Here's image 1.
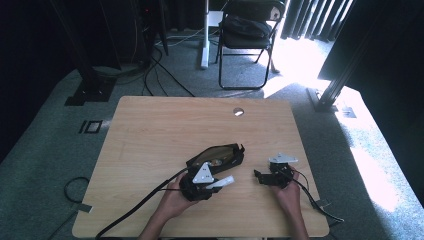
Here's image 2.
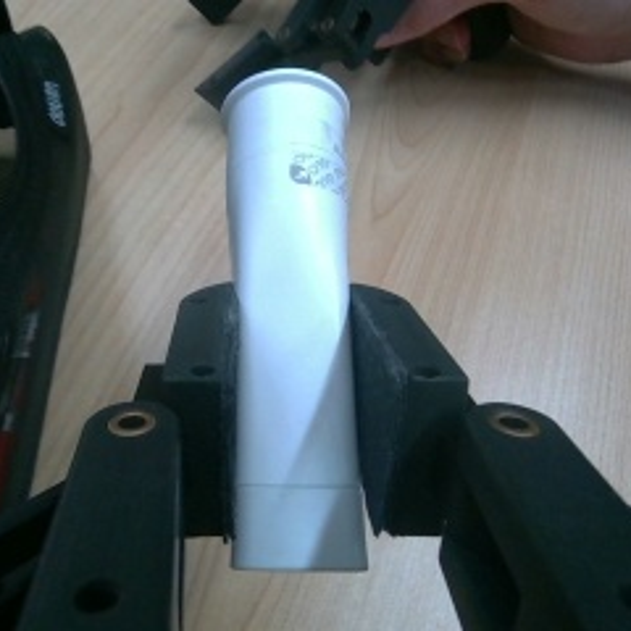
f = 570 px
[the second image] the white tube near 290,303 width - 19 millimetres
